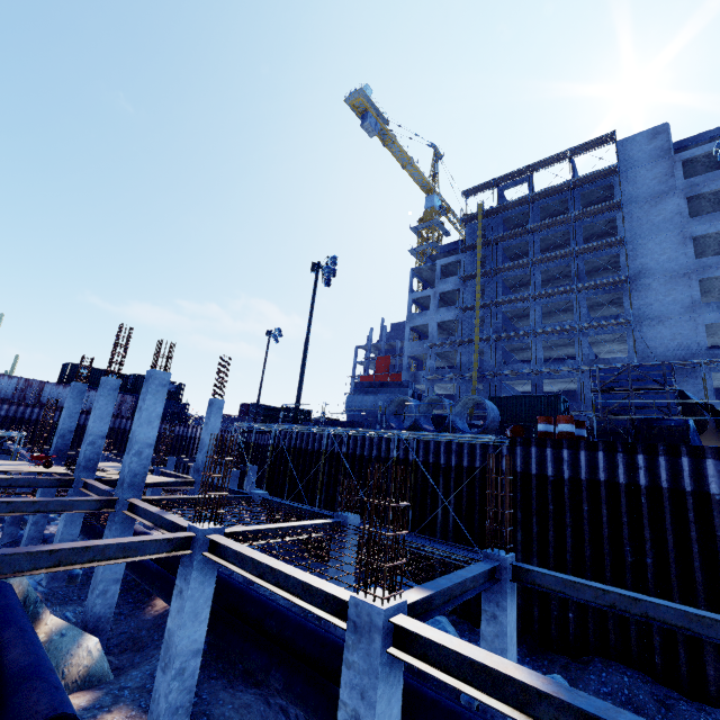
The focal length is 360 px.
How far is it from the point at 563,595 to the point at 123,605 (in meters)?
15.9

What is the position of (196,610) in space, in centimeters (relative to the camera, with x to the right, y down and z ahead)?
(-353, 540, 777)

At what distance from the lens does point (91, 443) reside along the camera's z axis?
14.8 metres

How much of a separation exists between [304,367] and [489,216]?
33.9 meters

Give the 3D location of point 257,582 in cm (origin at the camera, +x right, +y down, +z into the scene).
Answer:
(-190, 410, 664)

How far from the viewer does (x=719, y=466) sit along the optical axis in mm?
9859

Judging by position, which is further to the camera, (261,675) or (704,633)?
(261,675)

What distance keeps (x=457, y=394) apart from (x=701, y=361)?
2046 centimetres

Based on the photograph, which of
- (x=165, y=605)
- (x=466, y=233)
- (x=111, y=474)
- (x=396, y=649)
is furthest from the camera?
(x=466, y=233)

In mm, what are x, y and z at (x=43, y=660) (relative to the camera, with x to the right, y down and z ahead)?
(-5921, 5626, 6730)

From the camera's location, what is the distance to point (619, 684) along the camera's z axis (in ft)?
30.7

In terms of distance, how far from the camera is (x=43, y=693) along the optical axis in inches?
231

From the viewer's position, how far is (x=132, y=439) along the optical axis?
1176 centimetres

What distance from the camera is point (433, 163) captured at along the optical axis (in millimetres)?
69125

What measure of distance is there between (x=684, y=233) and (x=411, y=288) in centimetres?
2800

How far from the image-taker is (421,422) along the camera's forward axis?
16.6 m

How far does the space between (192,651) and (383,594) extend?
5577 millimetres

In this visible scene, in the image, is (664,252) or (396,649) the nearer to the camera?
(396,649)

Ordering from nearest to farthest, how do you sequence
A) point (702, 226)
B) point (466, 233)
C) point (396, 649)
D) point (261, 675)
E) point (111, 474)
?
point (396, 649) → point (261, 675) → point (111, 474) → point (702, 226) → point (466, 233)

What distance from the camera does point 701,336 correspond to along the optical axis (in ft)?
94.7

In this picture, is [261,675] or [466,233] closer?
[261,675]

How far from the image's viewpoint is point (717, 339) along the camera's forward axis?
32.7 metres

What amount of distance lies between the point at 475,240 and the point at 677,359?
2429cm
